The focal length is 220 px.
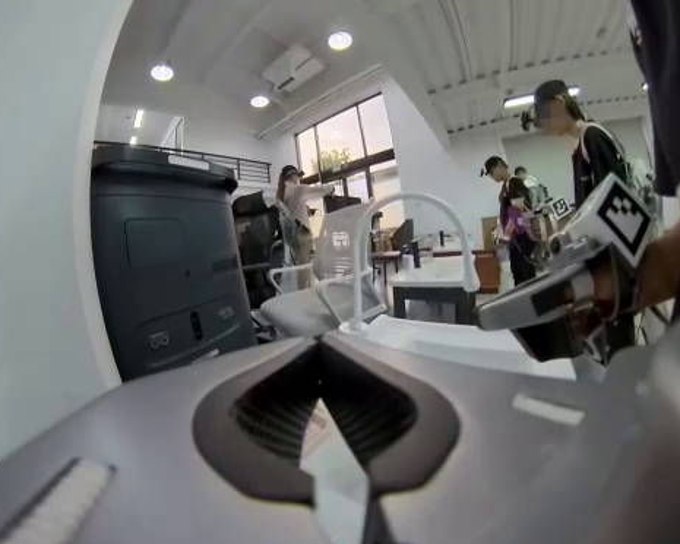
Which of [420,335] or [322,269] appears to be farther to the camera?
[322,269]

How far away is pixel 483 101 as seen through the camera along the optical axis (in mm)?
2556

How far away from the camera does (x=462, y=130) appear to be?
11.764 feet

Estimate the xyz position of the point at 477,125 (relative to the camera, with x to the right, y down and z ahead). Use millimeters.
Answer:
(2828, -2736, 3415)

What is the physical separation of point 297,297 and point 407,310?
62.5cm

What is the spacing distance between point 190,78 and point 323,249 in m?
5.595

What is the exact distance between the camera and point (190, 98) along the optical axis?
3355 millimetres

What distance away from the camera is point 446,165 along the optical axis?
12.804ft

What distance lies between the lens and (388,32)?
1228 mm

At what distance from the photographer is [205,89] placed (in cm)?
352.8

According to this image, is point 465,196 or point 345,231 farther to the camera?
point 465,196

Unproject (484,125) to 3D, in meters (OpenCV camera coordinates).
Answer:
(2.956, -2.706, 3.351)

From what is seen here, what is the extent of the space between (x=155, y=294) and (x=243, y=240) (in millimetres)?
1087

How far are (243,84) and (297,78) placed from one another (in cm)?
139.0

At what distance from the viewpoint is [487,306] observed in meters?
0.179

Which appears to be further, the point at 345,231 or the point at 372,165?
the point at 372,165

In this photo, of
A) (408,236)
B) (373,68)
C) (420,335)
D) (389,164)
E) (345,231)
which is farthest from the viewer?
(389,164)

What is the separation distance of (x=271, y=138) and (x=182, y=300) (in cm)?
685.6

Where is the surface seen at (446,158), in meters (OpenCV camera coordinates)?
(2.210, -2.176, 3.861)

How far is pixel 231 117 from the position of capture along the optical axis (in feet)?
14.720

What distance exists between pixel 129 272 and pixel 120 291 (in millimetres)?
49

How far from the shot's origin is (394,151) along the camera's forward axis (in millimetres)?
4220

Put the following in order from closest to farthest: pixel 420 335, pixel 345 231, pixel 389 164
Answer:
pixel 420 335
pixel 345 231
pixel 389 164
